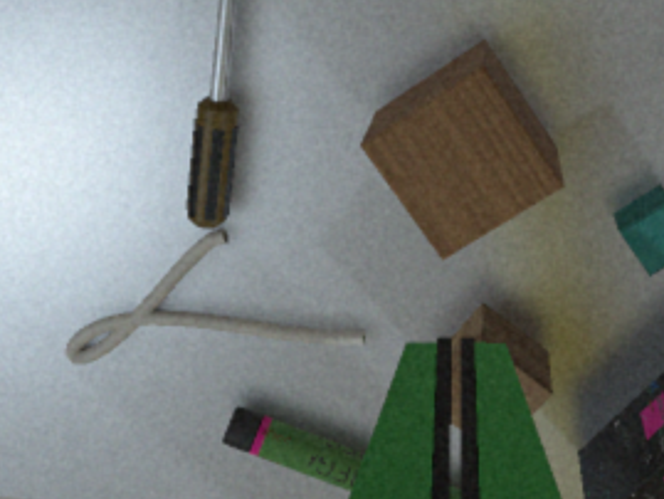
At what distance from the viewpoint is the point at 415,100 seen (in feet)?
1.21

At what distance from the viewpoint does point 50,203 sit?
1.462 feet

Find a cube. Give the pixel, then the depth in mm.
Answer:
(462,151), 355 mm

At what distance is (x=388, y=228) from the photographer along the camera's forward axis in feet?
1.40

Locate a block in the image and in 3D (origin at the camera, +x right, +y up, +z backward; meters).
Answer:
[655, 230], at (0.125, 0.007, -0.386)

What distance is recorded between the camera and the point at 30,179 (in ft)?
1.45

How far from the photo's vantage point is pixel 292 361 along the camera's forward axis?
17.97 inches

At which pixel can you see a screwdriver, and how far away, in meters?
(218, 107), 0.402 meters

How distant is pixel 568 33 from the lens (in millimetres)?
384

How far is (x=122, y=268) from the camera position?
1.482 feet
